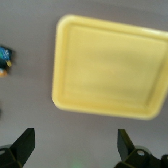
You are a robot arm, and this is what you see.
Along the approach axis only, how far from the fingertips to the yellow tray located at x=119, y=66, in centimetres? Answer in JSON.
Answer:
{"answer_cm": 25.5}
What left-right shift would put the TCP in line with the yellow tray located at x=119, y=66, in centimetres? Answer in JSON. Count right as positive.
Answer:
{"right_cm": 10.6}
